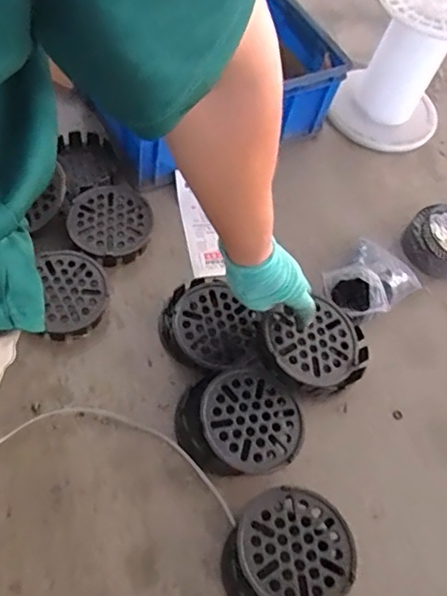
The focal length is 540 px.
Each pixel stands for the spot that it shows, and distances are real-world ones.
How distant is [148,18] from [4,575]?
0.605 m

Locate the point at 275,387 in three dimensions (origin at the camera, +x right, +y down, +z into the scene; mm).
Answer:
(64, 118, 722)

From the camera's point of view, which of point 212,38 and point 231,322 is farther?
point 231,322

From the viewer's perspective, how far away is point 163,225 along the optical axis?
887 mm

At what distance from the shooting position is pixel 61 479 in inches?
25.76

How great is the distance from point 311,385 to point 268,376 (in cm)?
5.9

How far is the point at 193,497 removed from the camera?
2.223ft

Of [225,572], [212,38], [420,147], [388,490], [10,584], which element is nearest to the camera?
[212,38]

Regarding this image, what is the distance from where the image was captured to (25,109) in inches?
12.44

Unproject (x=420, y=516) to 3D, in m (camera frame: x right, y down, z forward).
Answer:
(0.241, 0.276, 0.716)

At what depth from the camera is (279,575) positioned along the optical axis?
608 millimetres

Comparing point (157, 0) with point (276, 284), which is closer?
point (157, 0)

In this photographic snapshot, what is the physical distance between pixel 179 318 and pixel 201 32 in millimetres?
500

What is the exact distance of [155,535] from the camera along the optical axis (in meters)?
0.646

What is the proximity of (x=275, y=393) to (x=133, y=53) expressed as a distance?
541mm

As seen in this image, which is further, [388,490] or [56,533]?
[388,490]

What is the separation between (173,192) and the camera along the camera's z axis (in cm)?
90.7

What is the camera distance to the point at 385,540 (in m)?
0.694

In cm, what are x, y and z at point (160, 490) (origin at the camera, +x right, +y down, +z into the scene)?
(-8.3, 24.3, 67.5)

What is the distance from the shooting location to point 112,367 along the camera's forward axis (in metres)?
0.745

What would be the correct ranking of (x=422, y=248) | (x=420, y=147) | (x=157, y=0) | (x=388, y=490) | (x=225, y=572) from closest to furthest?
(x=157, y=0) → (x=225, y=572) → (x=388, y=490) → (x=422, y=248) → (x=420, y=147)

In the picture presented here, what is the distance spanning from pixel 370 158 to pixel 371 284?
32.9 centimetres

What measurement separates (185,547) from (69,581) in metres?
0.139
